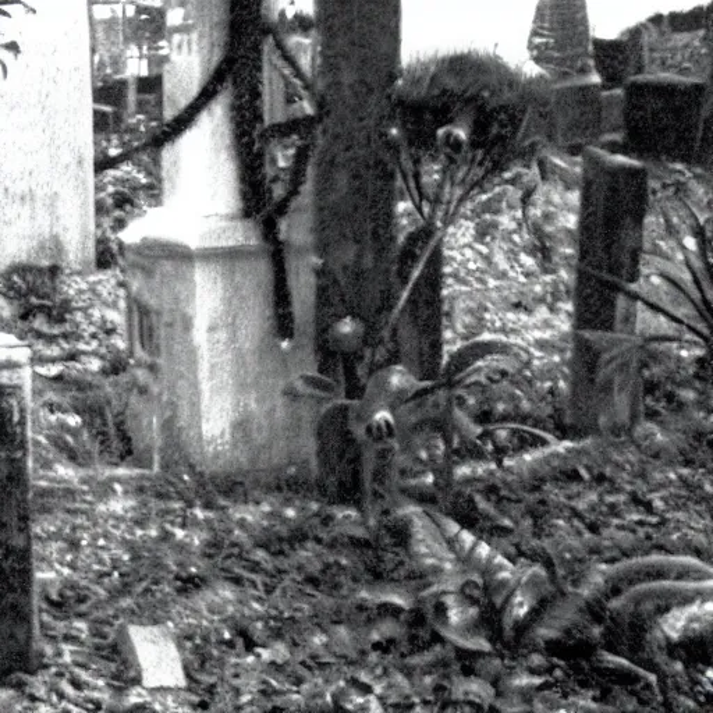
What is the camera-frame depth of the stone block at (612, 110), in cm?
1010.2
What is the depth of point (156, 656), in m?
3.848
